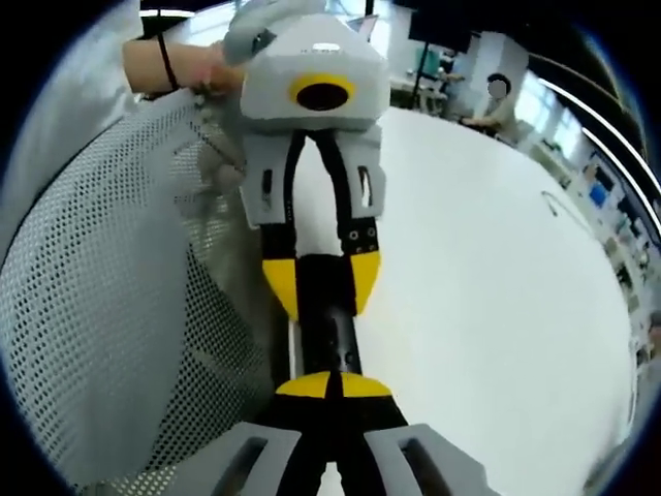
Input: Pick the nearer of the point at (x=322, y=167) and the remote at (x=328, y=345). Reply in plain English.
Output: Looking at the point at (x=322, y=167) and the remote at (x=328, y=345), the camera sits closer to the remote at (x=328, y=345).
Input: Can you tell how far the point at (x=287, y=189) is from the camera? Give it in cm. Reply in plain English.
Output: In this image, the depth of the point at (x=287, y=189) is roughly 13.2 cm.
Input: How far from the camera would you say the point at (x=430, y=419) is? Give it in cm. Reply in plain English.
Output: The camera is separated from the point at (x=430, y=419) by 11.7 cm.
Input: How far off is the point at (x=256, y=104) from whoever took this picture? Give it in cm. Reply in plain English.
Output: The camera sees the point at (x=256, y=104) at a depth of 7.7 cm.
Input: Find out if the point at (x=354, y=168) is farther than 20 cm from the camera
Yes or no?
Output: no
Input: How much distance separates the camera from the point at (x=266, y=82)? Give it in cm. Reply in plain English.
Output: Along the camera's viewing axis, the point at (x=266, y=82) is 6.5 cm out.
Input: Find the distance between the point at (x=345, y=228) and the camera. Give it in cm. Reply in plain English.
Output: The point at (x=345, y=228) appears at a camera distance of 13.9 cm.
